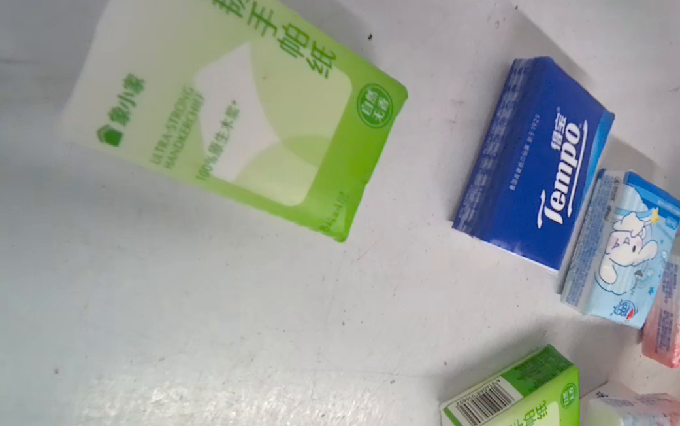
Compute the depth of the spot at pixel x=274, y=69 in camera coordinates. About 0.124 meters.
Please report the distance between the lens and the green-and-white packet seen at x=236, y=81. About 0.122 meters.
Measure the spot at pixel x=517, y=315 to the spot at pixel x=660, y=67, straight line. About 0.156 meters.
